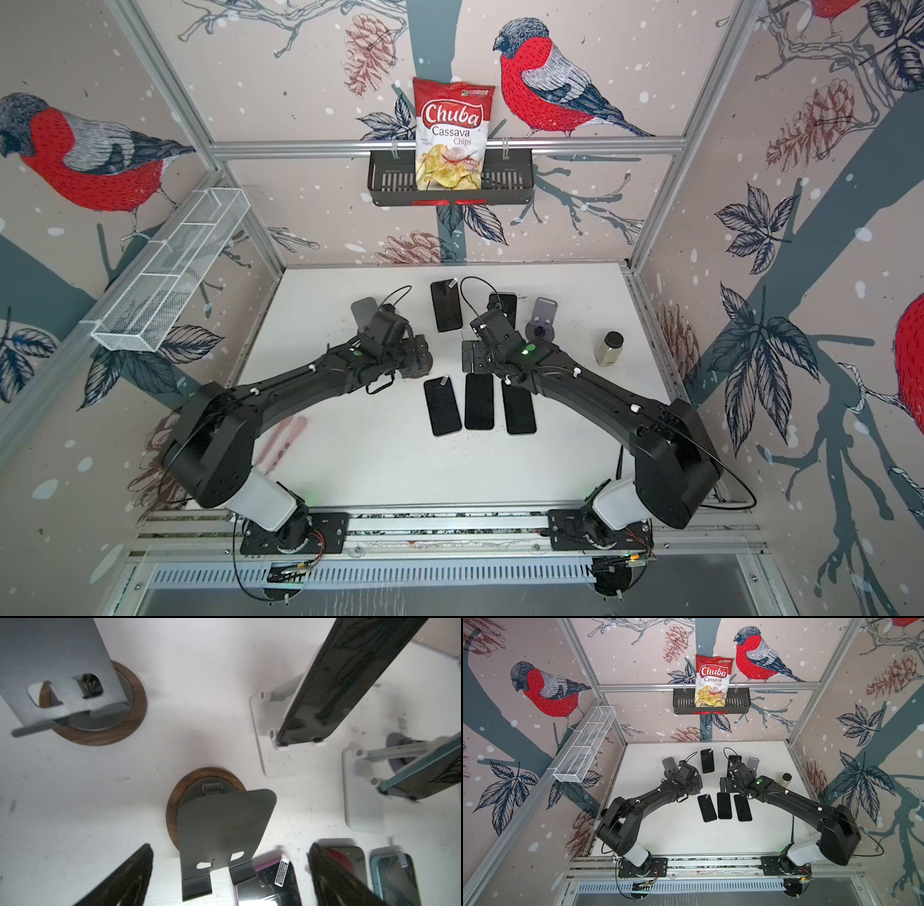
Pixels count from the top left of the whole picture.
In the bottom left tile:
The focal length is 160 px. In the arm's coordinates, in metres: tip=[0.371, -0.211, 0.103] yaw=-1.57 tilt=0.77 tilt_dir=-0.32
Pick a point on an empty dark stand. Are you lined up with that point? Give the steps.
Empty dark stand: at (219, 829)
Where the gripper would land if lowered vertically: (219, 841)
Gap right in the image: about -0.003 m
Gap up in the image: about 0.008 m
Image right, in the arm's axes = (cos(yaw), sin(yaw)) = (cos(-1.57), sin(-1.57)) = (0.001, -1.000)
Image up, in the arm's axes = (-sin(yaw), cos(yaw)) = (1.000, 0.001)
Move = gap right * image right + gap up * image up = -0.003 * (0.001, -1.000) + 0.008 * (1.000, 0.001) = (0.008, 0.003) m
New position = tip + move = (0.371, -0.211) + (0.008, 0.003) = (0.379, -0.208) m
Distance to move = sqrt(0.008^2 + 0.003^2) = 0.009 m
Lined up (within 0.02 m)? 0.009 < 0.02, so yes
